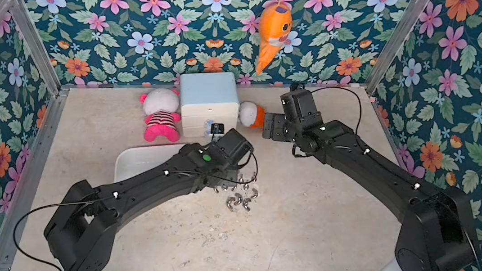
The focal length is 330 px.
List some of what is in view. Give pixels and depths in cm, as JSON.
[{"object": "orange hanging fish plush", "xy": [276, 16], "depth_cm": 93.5}]
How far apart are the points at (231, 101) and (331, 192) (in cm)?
39.4
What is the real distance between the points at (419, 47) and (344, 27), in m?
0.226
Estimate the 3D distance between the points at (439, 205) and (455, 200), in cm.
3.4
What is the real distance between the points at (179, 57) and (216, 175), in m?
0.647
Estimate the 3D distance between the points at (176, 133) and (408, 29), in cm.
80.7
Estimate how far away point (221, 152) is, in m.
0.658
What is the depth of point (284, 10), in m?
0.943
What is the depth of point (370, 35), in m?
1.101
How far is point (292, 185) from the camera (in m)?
0.975
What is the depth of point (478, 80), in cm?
80.1
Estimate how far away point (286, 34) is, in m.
0.988
